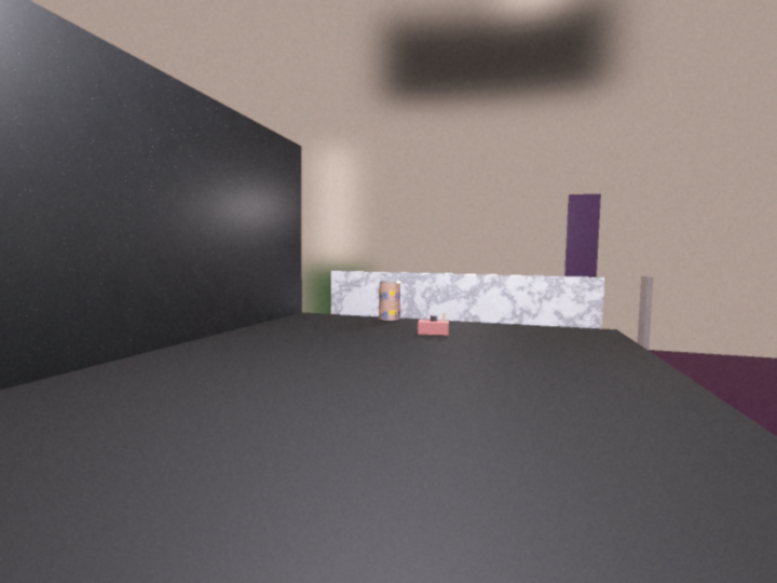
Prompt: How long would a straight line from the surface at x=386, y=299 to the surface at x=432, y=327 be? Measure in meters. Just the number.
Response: 0.240

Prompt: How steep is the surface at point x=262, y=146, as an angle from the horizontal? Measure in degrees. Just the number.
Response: 90

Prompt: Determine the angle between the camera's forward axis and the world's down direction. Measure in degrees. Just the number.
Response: 85

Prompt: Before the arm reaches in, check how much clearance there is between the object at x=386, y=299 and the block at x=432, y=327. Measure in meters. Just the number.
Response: 0.174

